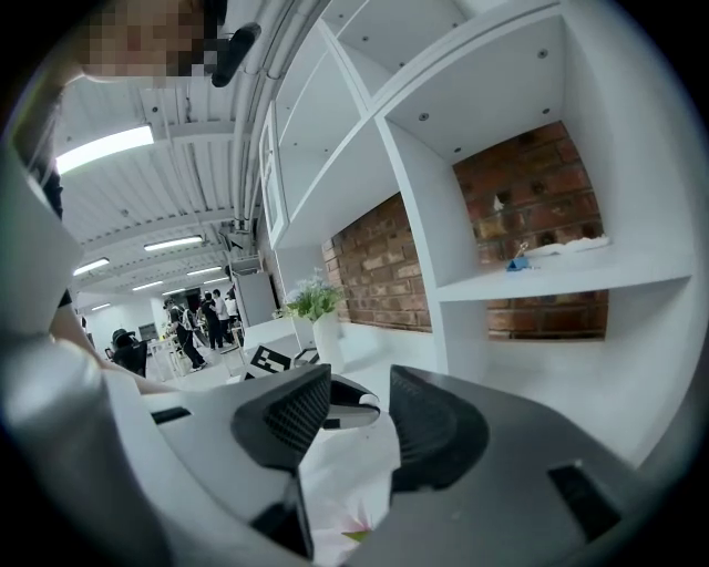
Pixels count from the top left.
How far is the spot at pixel (388, 368) from where the picture was taken? (Unit: millimeters) Format: JSON
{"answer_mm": 463}
What's the 3D distance the spot at pixel (307, 338) to the spot at pixel (312, 380)? (Unit: millimeters) Format: JSON
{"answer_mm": 730}
Tell me how far into the scene the spot at pixel (447, 356) sits, measured from the camera. (Unit: millimeters) Format: JSON
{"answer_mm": 174}
